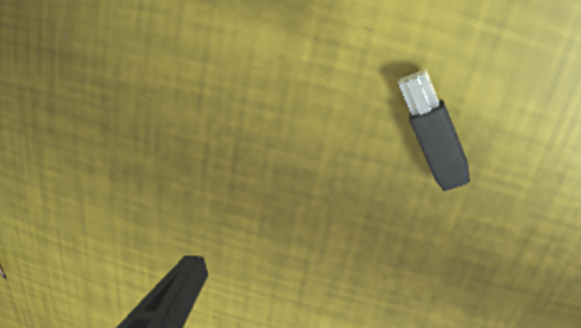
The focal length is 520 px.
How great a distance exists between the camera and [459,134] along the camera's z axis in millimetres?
215

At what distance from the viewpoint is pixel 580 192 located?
0.211m

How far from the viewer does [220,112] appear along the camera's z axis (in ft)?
0.780

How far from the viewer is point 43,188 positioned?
0.938 ft

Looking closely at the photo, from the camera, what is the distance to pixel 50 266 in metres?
0.314

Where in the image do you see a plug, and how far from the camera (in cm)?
(434, 132), 20.3 cm

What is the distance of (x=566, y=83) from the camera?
0.193m
